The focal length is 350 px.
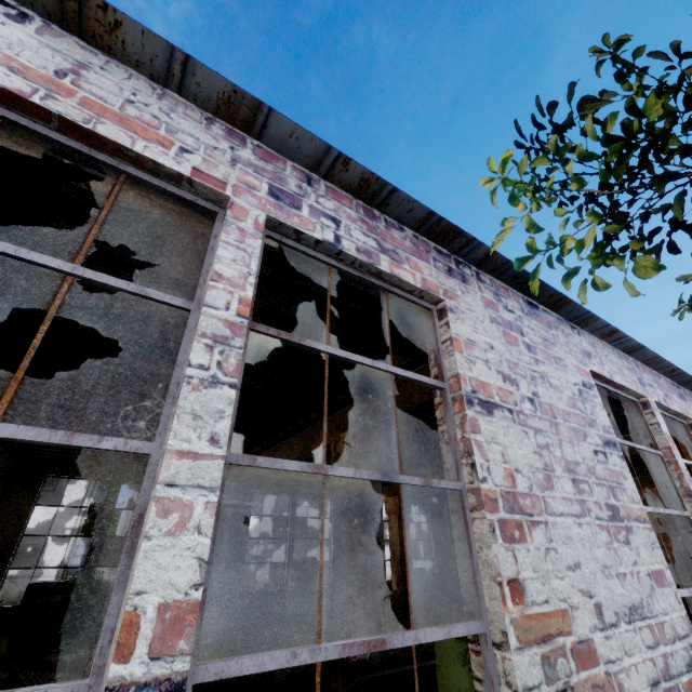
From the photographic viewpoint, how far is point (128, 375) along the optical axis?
548 cm

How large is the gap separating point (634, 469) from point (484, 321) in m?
12.9

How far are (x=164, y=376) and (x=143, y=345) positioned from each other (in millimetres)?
713

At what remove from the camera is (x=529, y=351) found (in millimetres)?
3658

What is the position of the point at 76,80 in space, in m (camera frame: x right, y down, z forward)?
(-1.53, -1.50, 1.96)

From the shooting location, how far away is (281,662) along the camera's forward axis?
4.68ft

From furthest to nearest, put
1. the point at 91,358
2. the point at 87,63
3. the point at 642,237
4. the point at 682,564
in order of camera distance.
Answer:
1. the point at 682,564
2. the point at 91,358
3. the point at 642,237
4. the point at 87,63

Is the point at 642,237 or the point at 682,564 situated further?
the point at 682,564

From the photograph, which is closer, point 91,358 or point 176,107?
point 176,107

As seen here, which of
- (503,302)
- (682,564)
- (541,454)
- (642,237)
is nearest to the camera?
(642,237)

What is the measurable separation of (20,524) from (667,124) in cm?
1457

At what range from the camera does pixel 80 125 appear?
1.86 meters

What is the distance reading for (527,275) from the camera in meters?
3.94

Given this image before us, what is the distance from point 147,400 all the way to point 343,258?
16.9ft

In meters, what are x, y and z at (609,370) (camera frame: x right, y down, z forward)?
(3.64, 0.34, 4.79)

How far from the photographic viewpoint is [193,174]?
2.14 meters

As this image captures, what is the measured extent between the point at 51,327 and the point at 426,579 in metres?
15.7

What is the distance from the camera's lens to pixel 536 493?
2.67m

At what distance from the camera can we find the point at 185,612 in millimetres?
1233

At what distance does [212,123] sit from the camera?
8.01ft

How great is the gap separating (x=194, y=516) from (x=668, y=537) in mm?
15187

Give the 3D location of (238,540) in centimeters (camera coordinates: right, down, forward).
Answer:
(-293, 528, 941)

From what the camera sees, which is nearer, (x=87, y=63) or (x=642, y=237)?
(x=87, y=63)
